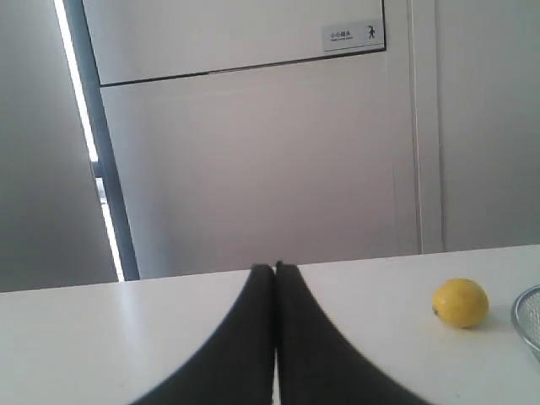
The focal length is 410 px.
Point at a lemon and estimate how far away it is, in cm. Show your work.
Position in the image: (460, 303)
Endpoints: (443, 321), (478, 285)
Span in pixels = √((478 − 443)² + (321 − 285)²) = 50 px
Actual span ≈ 6.0 cm
Distance = focal length × actual span ÷ span in pixels = 410 × 6.0 ÷ 50 = 49.2 cm
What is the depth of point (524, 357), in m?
0.445
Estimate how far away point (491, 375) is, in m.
0.425
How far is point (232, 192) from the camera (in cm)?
102.5
